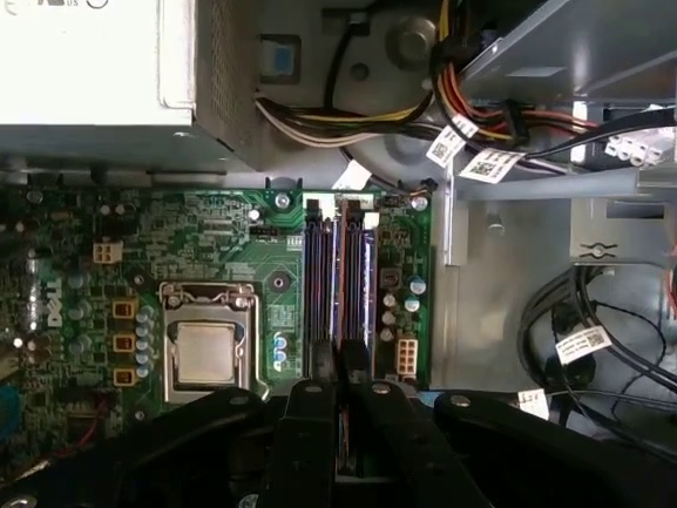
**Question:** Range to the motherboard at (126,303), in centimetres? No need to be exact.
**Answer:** 24 cm

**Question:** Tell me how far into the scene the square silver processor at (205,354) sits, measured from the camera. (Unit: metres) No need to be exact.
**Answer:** 0.25 m

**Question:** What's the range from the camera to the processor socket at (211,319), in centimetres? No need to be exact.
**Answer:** 25 cm

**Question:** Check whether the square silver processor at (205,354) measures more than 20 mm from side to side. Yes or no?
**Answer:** yes

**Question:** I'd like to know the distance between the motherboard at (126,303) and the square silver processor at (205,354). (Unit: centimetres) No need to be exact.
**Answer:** 5 cm

